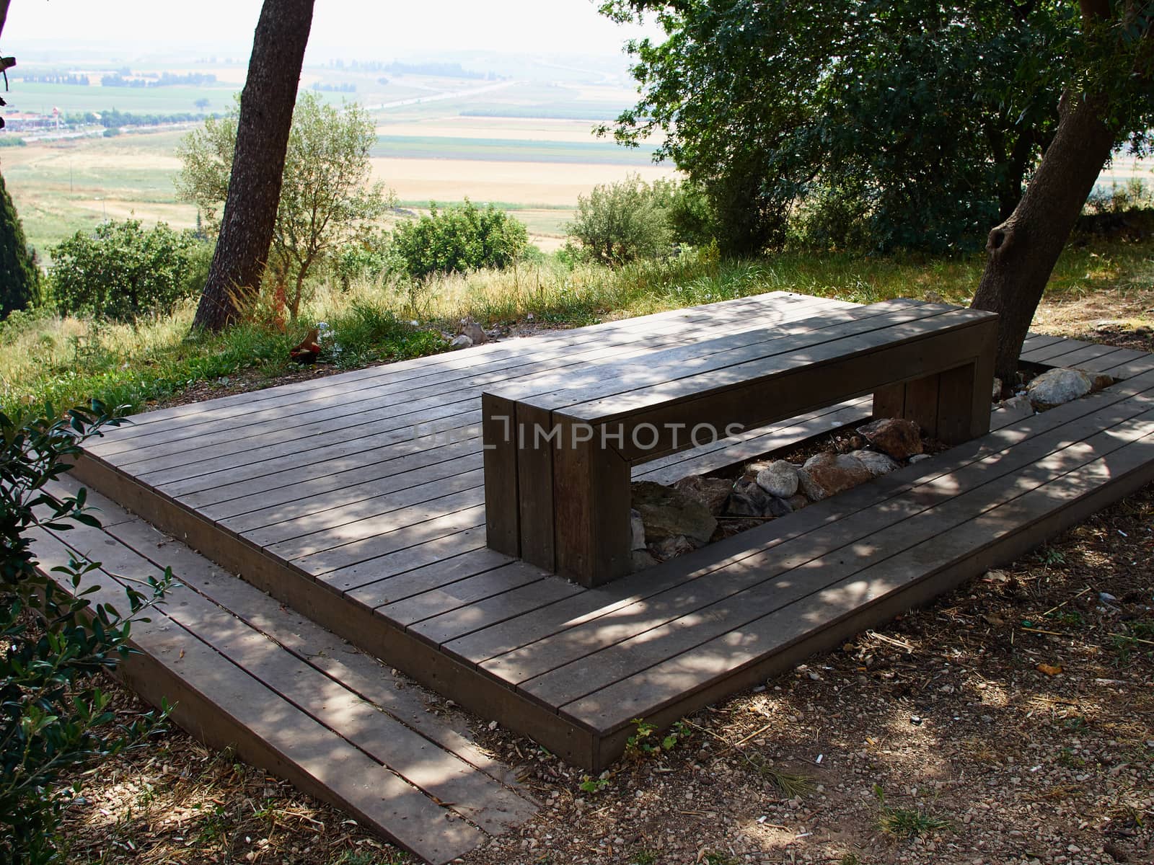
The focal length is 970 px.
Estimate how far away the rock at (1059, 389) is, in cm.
478.9
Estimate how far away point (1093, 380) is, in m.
5.000
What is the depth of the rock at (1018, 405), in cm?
460.2
